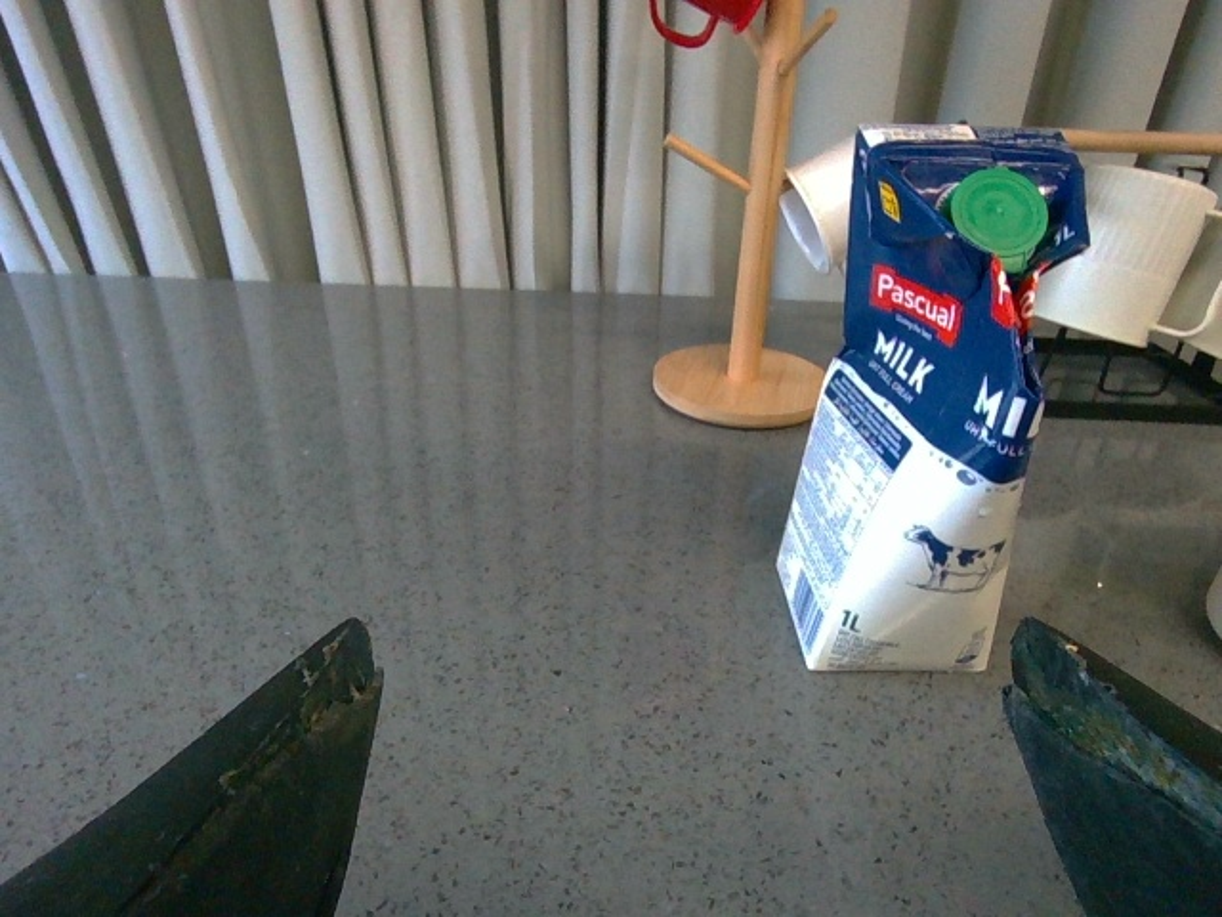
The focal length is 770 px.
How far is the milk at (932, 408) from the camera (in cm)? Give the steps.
Actual size ≈ 19.4 cm
Edge pixels: (884, 669), (984, 128)
Size in pixels = √((984 − 884)² + (669 − 128)²) = 550 px
Distance from the camera = focal length × actual size ÷ size in pixels = 770 × 19.4 ÷ 550 = 27.2 cm
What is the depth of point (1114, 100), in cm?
61.4
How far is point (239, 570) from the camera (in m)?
0.342
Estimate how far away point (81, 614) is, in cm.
31.2
